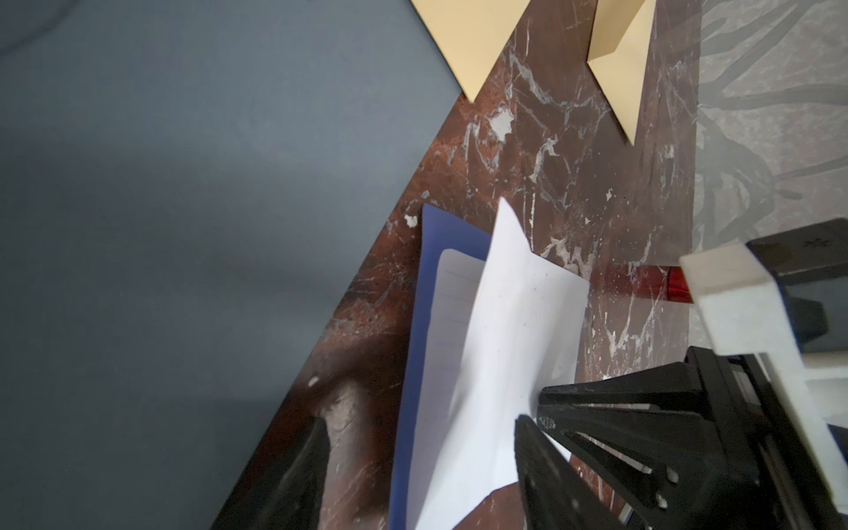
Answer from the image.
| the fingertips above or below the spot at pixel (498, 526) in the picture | above |
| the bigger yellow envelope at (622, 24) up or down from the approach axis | up |
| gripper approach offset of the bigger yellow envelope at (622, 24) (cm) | 19 |
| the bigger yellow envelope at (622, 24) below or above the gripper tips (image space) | above |
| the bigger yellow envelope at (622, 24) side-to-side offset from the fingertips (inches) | right by 6 |
